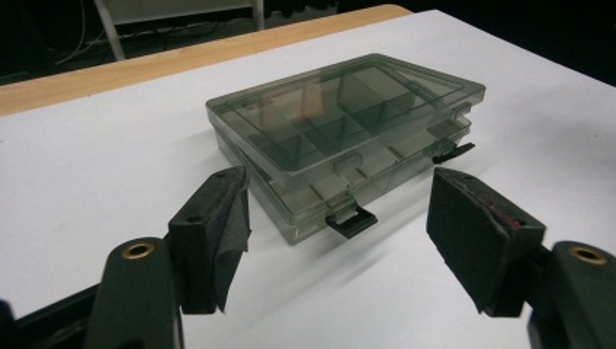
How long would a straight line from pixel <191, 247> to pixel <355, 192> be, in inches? Around 6.7 inches
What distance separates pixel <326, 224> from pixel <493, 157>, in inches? Around 7.9 inches
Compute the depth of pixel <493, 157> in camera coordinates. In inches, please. Around 12.6 inches
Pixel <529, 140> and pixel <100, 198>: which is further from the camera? Pixel <529, 140>
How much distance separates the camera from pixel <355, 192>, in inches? Around 9.0 inches
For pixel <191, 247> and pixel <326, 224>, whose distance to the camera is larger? Pixel <326, 224>
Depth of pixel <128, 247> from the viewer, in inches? Around 2.6 inches
